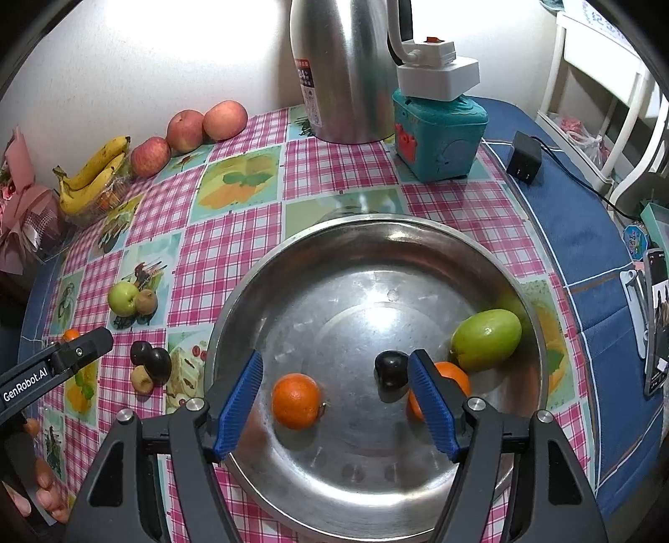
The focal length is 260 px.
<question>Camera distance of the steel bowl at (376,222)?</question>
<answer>From the look of it, the steel bowl at (376,222) is 0.190 metres from the camera.</answer>
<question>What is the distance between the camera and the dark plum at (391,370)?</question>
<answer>Measured from the camera, the dark plum at (391,370) is 0.153 metres away.</answer>
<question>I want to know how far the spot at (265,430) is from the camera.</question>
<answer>The depth of the spot at (265,430) is 0.160 metres.</answer>
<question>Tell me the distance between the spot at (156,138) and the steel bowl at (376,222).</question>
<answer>The straight-line distance between the spot at (156,138) and the steel bowl at (376,222) is 0.426 metres.</answer>
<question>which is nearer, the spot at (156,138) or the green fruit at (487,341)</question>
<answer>Comparing how far the spot at (156,138) and the green fruit at (487,341) are from the camera, the nearer is the green fruit at (487,341).</answer>
